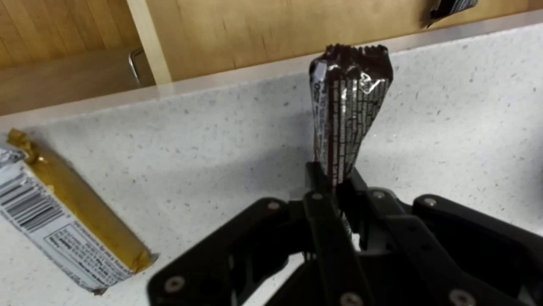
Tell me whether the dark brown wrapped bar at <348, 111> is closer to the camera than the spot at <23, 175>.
yes

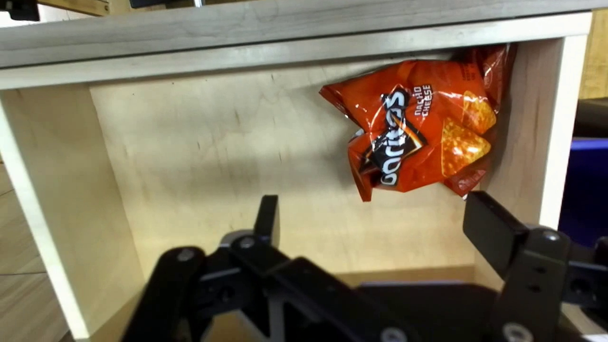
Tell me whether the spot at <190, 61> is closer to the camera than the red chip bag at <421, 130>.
yes

